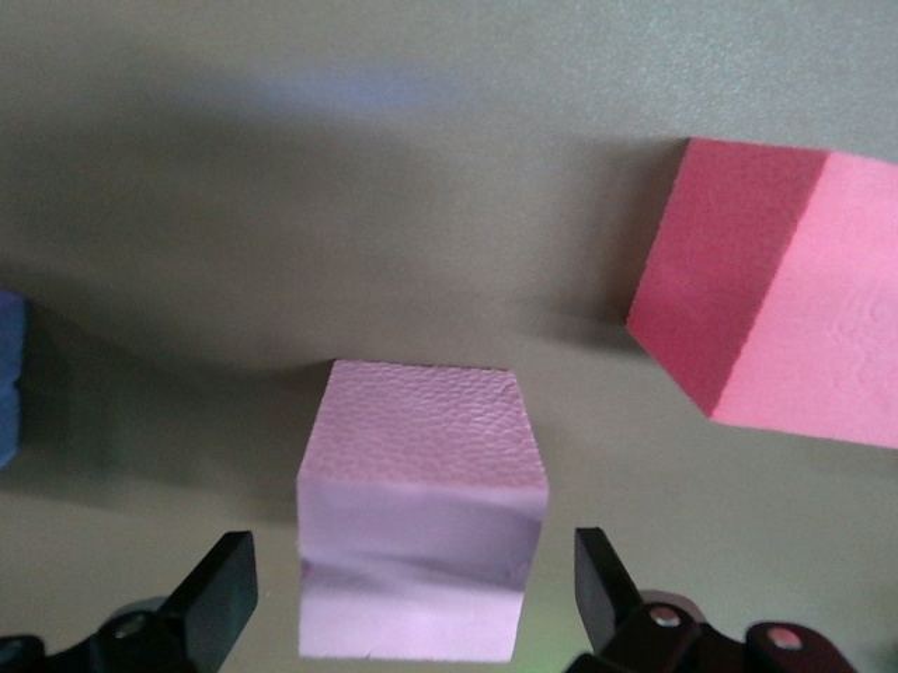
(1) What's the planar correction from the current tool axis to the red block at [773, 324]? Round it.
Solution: 8 centimeters right and 7 centimeters up
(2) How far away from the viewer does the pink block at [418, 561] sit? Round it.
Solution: approximately 13 centimeters
